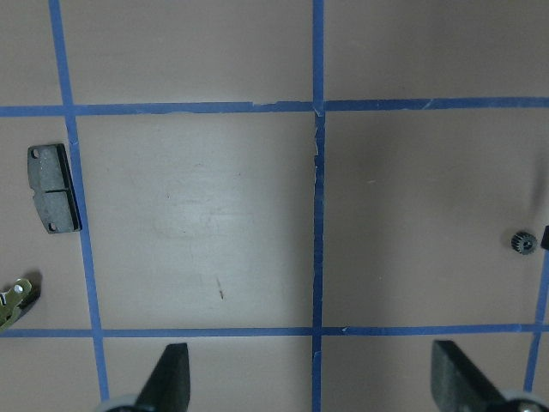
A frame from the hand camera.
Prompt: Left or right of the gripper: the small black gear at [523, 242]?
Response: right

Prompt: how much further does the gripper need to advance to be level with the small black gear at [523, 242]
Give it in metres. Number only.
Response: 0.250

